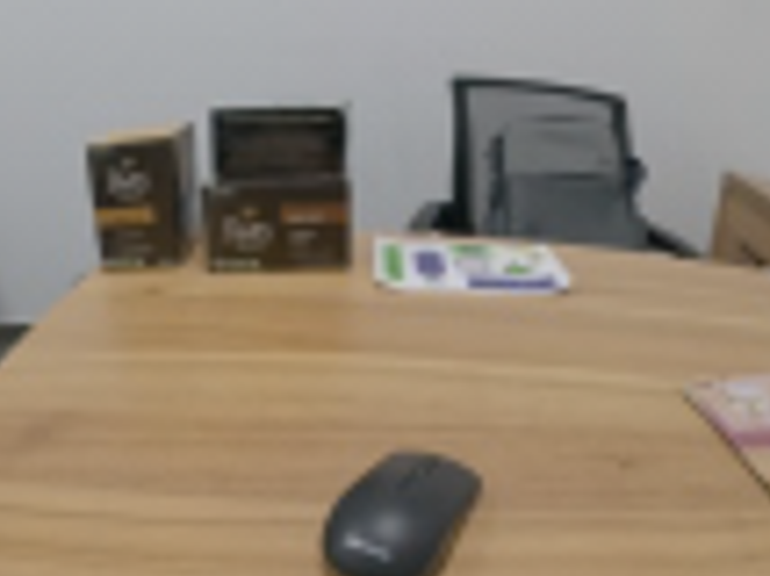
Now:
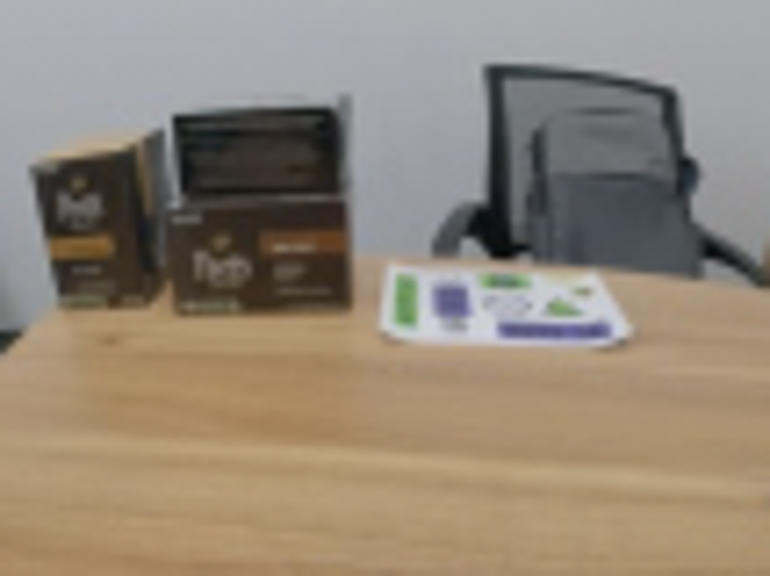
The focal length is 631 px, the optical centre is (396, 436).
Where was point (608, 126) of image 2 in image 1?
[561, 131]
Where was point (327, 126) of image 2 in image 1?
[335, 123]
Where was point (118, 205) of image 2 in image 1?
[161, 181]
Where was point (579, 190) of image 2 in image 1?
[534, 188]
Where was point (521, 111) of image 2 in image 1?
[483, 119]
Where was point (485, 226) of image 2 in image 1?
[449, 222]
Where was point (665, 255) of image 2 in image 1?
[609, 238]
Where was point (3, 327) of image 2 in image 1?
out of view
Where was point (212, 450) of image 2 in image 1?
[255, 357]
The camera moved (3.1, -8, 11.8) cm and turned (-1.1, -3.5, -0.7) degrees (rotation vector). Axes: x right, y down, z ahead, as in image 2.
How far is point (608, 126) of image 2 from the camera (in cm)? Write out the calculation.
Same point in image 1: (561, 131)
Lens distortion: too large to triangulate
Depth by eye ~ 105.0 cm
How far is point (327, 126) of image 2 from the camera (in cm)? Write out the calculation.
Same point in image 1: (335, 123)
Lens distortion: too large to triangulate
Depth by eye ~ 42.4 cm
